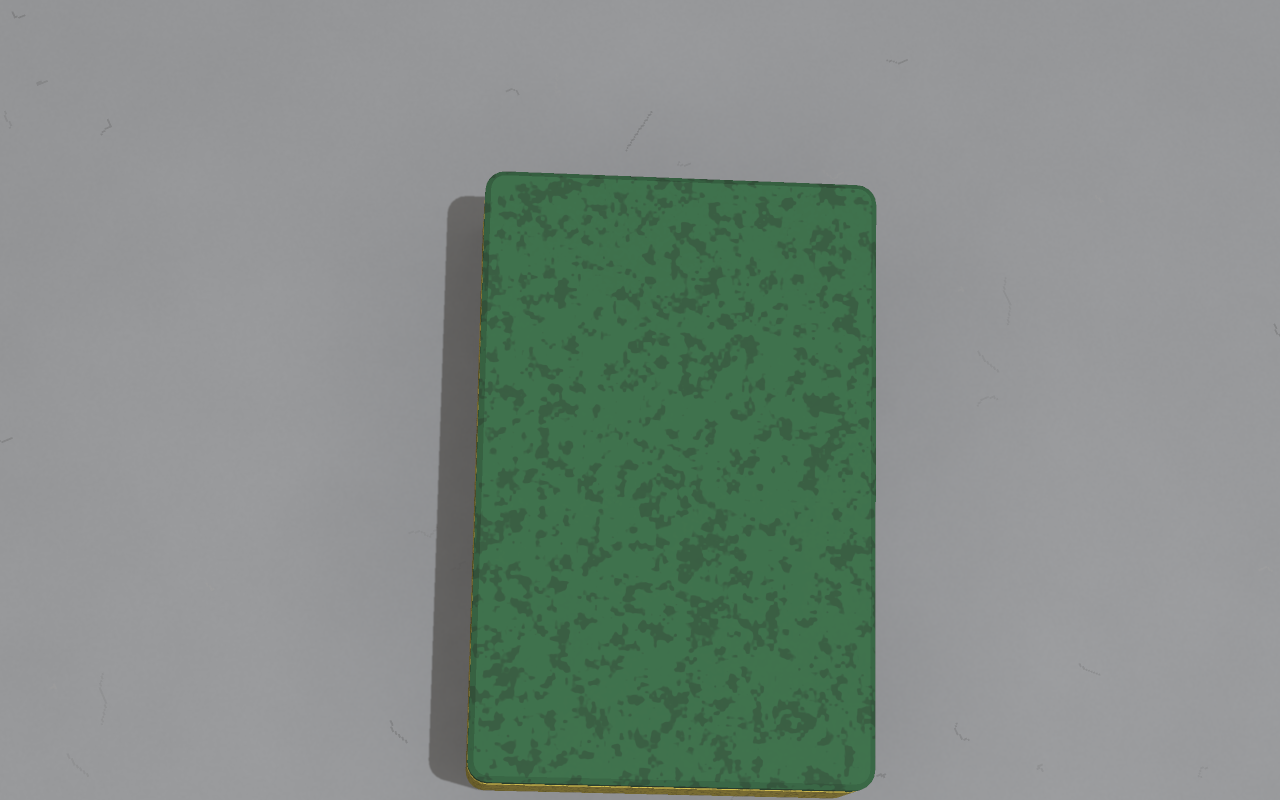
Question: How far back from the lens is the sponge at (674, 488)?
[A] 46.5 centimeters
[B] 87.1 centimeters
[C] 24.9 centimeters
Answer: A

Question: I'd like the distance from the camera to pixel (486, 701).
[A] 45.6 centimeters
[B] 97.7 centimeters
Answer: A

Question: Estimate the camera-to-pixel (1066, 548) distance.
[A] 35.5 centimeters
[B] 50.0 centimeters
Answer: B

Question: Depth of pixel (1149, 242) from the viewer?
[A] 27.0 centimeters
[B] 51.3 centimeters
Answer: B

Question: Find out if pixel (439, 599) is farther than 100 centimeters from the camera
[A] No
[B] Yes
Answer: A

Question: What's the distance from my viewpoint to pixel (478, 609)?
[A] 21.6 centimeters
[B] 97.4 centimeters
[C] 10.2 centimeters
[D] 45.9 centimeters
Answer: D

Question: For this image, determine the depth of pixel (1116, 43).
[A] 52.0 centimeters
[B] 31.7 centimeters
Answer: A

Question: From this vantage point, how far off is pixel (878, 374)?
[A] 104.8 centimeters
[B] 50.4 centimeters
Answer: B

